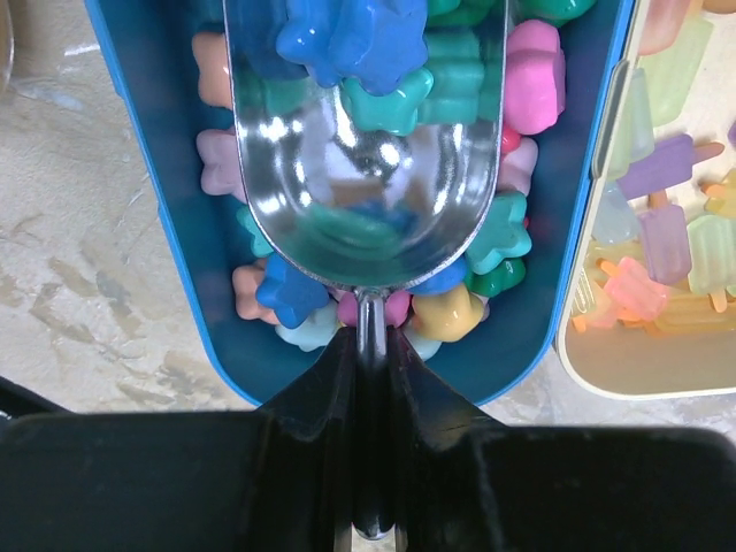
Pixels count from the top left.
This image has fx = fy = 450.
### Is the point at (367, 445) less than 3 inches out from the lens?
no

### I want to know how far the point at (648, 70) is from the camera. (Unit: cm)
12.4 centimetres

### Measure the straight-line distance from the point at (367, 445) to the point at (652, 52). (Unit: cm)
12.5 centimetres

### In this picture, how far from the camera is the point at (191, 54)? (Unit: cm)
11.3 centimetres

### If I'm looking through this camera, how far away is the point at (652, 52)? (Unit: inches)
4.6 inches

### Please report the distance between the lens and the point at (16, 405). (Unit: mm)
197 millimetres

